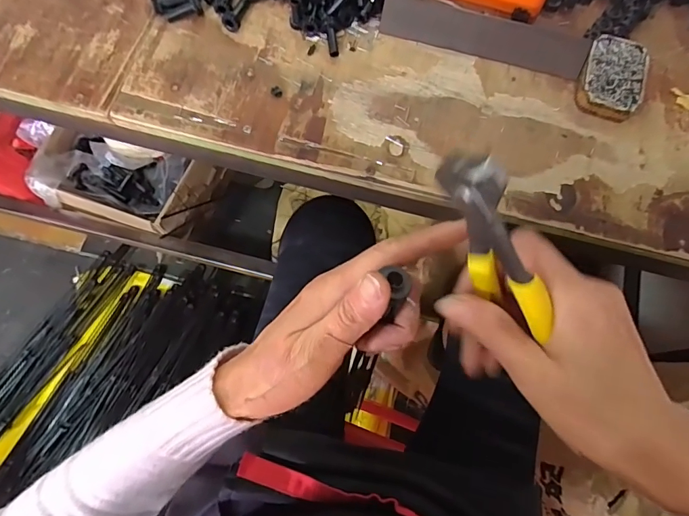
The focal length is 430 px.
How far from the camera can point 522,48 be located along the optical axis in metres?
0.45

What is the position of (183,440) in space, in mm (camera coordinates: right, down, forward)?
(-95, 108, 256)

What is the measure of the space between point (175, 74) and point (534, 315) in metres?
0.41

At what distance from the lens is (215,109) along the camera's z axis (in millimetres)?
431

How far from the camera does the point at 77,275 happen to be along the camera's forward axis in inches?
43.99

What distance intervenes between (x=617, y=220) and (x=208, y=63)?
0.43m

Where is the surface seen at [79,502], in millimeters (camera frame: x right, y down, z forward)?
(-162, 151, 270)

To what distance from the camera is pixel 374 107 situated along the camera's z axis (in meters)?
0.43

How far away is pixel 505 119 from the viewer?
42.9cm

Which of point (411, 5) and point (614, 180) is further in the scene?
point (411, 5)

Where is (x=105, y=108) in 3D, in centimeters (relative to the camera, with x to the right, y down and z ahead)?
(-22.8, -14.3, 43.0)

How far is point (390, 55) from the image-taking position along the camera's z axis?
1.483 ft

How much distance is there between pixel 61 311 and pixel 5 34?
0.79m

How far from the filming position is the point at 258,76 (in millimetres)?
443

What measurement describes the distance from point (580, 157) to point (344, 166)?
237 millimetres

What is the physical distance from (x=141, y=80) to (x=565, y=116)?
0.43 m

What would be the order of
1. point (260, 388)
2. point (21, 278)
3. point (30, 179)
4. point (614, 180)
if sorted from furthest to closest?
point (21, 278) → point (30, 179) → point (614, 180) → point (260, 388)

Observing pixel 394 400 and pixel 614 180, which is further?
pixel 394 400

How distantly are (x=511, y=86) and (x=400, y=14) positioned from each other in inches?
5.63

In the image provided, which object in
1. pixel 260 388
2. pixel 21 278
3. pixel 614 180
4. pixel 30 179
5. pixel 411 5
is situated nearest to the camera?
pixel 260 388

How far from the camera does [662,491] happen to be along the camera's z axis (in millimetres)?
185

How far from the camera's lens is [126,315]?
107.6cm
